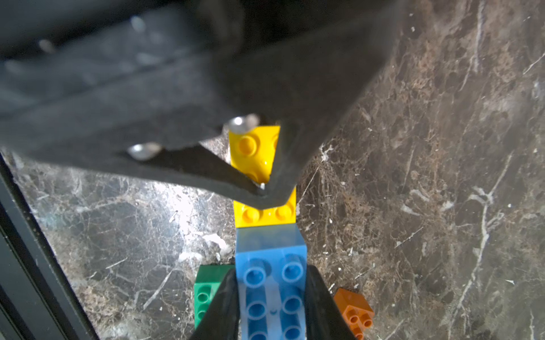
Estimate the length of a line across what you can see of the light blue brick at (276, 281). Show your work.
Physical size ≈ 3.0 cm
Opposite edges: (238, 281), (305, 281)
Size in the image = 305 - 238 = 67 px
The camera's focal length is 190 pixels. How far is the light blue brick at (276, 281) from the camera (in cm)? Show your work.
Depth = focal length · physical size / size in the image = 190 · 3.0 / 67 = 8.5 cm
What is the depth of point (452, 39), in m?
0.150
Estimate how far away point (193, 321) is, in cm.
17.8
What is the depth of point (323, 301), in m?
0.072
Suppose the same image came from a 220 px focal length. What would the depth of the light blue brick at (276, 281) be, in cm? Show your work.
Depth = focal length · physical size / size in the image = 220 · 3.0 / 67 = 9.9 cm
